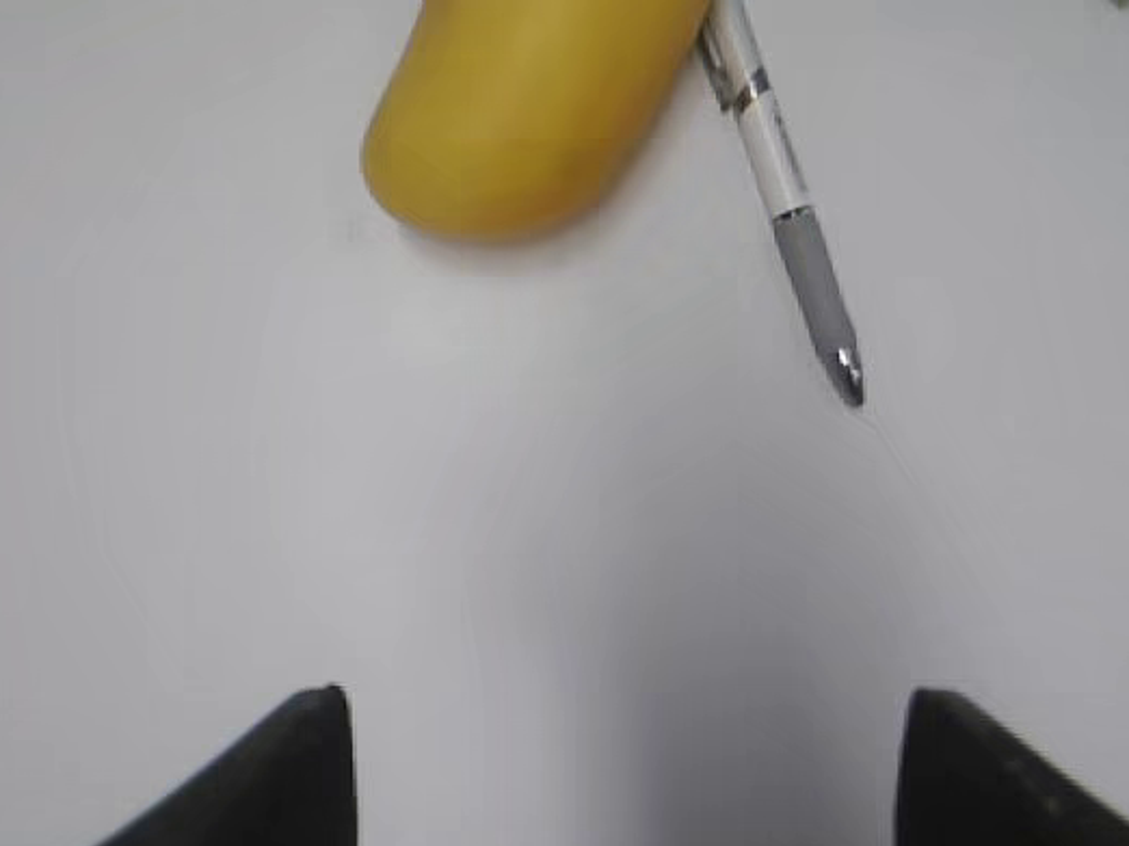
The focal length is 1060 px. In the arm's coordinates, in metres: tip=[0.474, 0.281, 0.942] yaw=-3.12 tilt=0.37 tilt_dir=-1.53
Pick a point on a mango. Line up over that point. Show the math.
Mango: pixel (515, 111)
Going straight down, the gripper lands at: (614, 600)
Error right in the picture: about -0.023 m
Error up in the picture: about 0.117 m
Picture right, in the arm's axes = (cos(yaw), sin(yaw)) = (cos(-3.12), sin(-3.12)) = (-1.000, -0.022)
Picture up, in the arm's axes = (-sin(yaw), cos(yaw)) = (0.022, -1.000)
Move = error right * picture right + error up * picture up = -0.023 * (-1.000, -0.022) + 0.117 * (0.022, -1.000) = (0.026, -0.116) m
Goal = tip + move = (0.474, 0.281) + (0.026, -0.116) = (0.500, 0.165) m
Distance to move = sqrt(0.026^2 + (-0.116)^2) = 0.119 m
Already lined up (within 0.02 m)? 0.119 >= 0.02, so no
